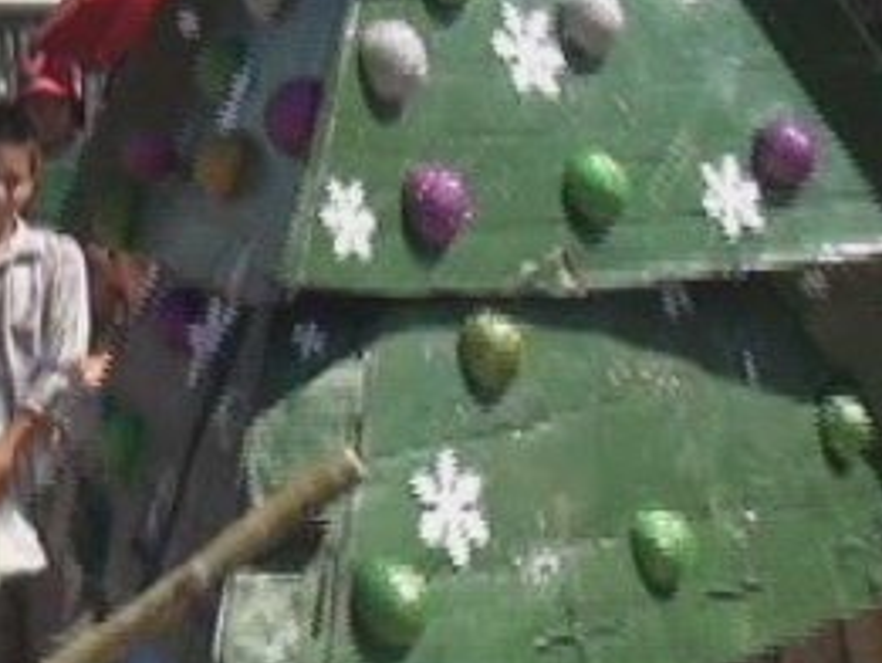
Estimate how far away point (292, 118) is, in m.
2.942
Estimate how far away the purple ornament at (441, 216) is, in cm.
289.1
